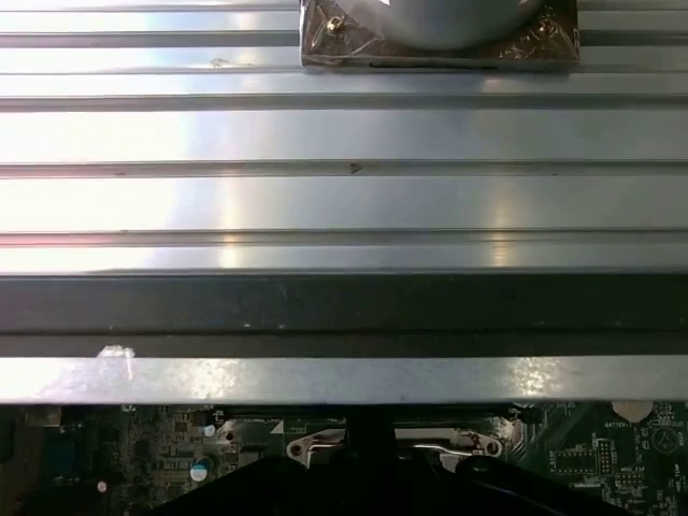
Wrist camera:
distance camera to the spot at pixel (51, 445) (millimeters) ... 194
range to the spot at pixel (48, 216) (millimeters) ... 236
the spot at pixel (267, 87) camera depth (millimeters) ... 248
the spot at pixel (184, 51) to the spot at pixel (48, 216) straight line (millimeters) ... 123
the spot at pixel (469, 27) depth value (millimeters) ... 234
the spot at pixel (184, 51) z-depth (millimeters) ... 251
